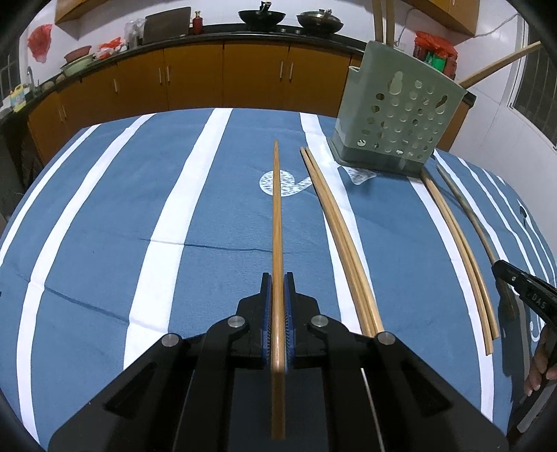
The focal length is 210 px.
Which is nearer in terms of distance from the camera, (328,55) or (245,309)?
(245,309)

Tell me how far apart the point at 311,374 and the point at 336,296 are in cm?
5.4

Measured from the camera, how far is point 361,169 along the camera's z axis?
9.06 inches

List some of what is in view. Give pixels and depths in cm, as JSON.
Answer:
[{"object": "green perforated holder", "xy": [397, 118], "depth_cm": 17.9}]

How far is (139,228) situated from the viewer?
0.14 meters

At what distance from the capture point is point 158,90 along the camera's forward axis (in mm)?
1042

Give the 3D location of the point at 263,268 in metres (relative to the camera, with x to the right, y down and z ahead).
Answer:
(-0.009, 0.028, 0.139)

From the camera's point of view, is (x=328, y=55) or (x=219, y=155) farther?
(x=328, y=55)

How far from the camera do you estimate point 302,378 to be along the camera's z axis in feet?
0.32

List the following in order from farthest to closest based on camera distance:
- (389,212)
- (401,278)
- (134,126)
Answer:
(134,126), (389,212), (401,278)

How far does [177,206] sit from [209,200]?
2.8 cm

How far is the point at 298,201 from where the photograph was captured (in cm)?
18.2

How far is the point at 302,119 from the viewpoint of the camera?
0.29 metres

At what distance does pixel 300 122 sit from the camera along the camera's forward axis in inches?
11.23

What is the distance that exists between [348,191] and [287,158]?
0.243 ft

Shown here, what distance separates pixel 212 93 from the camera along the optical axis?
1.13m

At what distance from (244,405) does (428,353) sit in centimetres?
12.7

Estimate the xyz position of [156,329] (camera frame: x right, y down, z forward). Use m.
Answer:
(-0.072, 0.062, 0.102)
